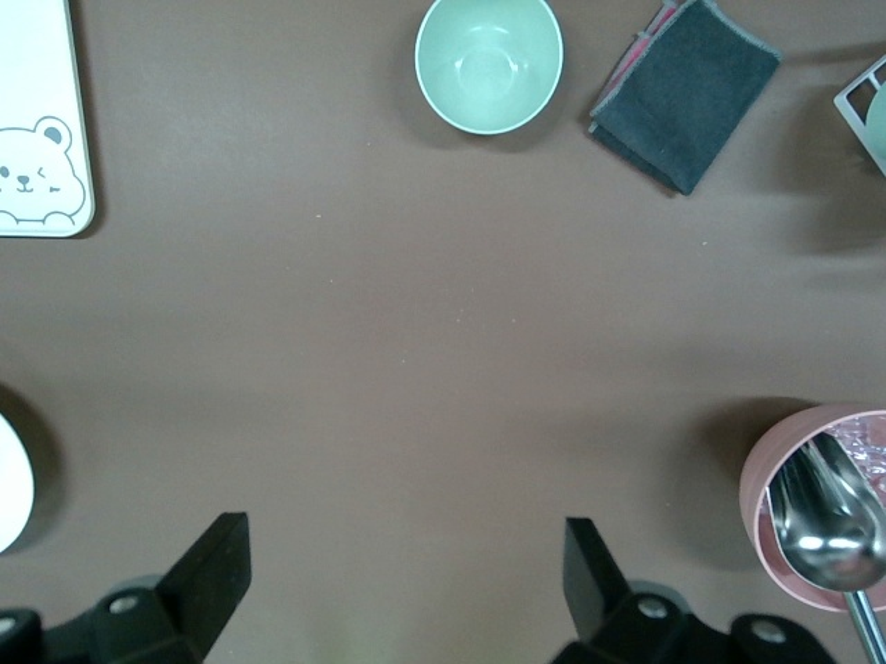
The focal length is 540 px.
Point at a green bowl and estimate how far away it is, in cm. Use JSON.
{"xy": [487, 54], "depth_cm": 47.6}
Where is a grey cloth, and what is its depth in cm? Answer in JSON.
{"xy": [669, 116], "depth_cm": 47.5}
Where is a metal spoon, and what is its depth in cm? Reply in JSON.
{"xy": [828, 518], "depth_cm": 49.6}
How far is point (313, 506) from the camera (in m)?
0.584
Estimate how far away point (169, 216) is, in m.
0.523
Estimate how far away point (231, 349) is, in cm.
54.9
